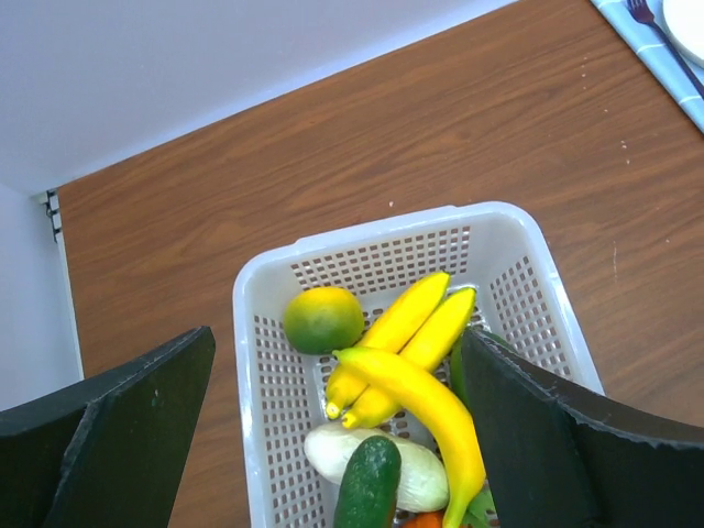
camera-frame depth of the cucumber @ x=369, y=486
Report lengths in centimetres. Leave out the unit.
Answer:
31.2
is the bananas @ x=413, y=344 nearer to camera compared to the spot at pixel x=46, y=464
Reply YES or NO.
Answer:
NO.
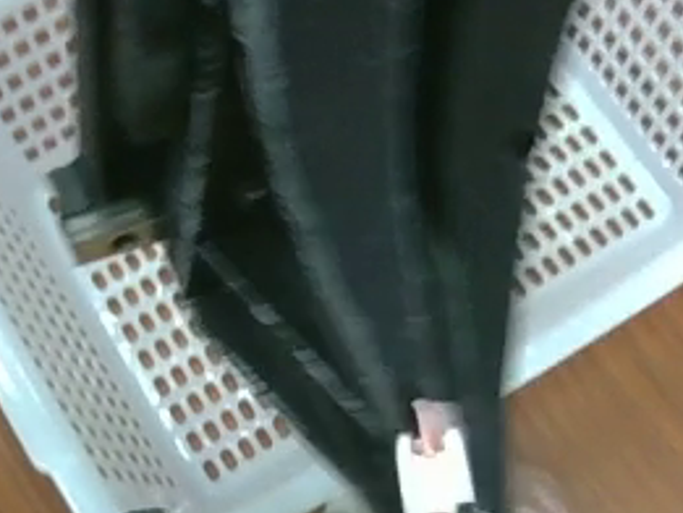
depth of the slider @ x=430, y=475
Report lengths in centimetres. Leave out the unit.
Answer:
16.7
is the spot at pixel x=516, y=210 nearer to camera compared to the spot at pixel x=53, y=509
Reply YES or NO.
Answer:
YES.
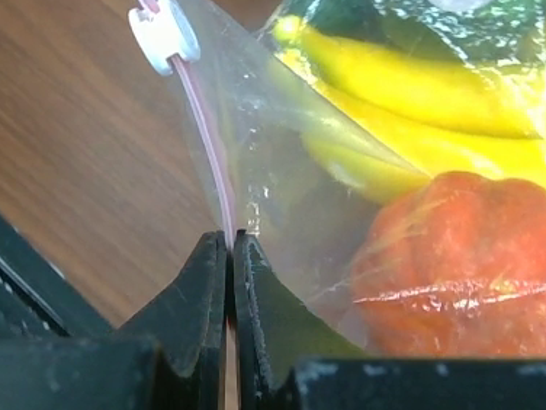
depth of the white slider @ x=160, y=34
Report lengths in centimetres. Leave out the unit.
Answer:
12.3
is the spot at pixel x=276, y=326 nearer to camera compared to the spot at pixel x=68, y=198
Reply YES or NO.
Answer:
YES.
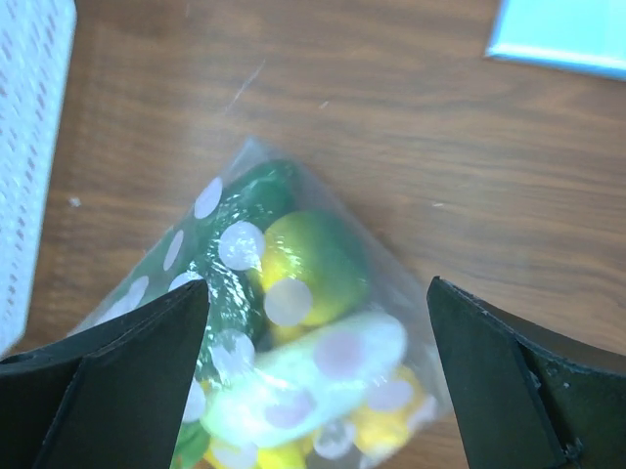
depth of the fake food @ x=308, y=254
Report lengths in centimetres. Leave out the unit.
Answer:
21.0
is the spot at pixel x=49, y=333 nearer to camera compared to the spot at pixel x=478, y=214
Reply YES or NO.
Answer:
NO.
